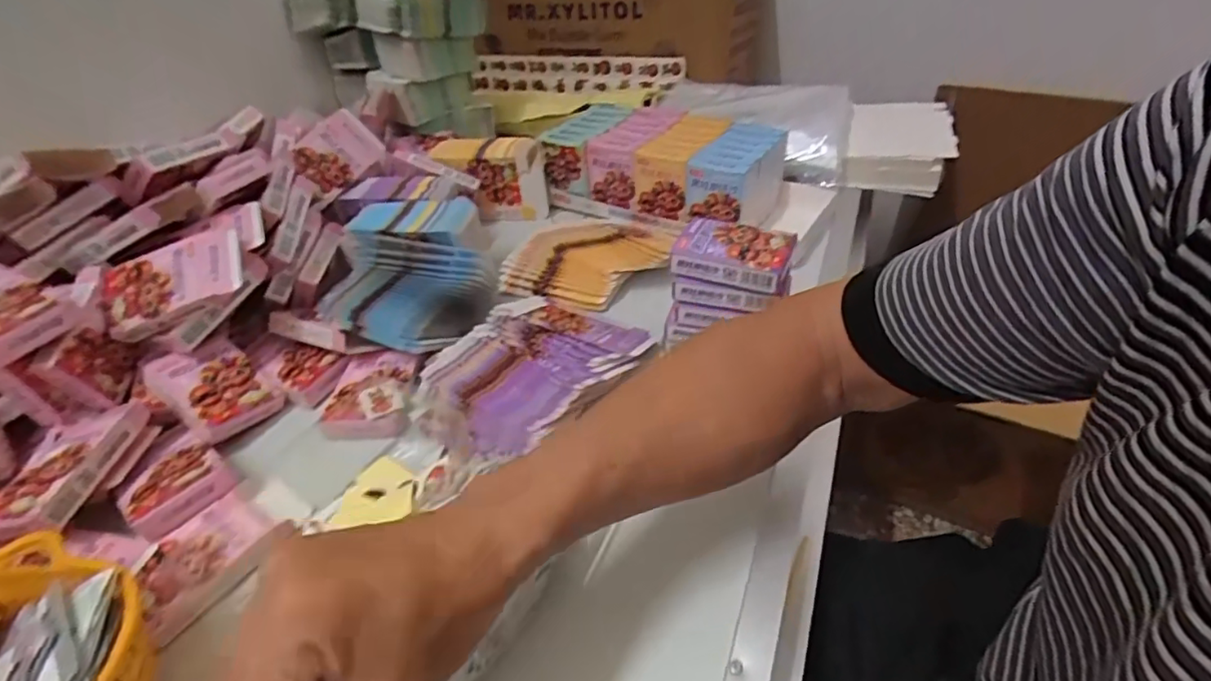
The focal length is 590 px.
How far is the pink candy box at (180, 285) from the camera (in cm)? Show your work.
Edge pixels: (104, 312), (242, 258)
Physical size: about 12.6 cm
Size in the image = sqrt((242 - 104)^2 + (312 - 258)^2) = 148 px
Distance = focal length * physical size / size in the image = 590 * 12.6 / 148 = 50.2 cm
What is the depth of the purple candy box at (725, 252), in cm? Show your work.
Edge pixels: (673, 246), (789, 268)
Physical size: about 9.7 cm
Size in the image = sqrt((789 - 673)^2 + (268 - 246)^2) = 118 px
Distance = focal length * physical size / size in the image = 590 * 9.7 / 118 = 48.5 cm
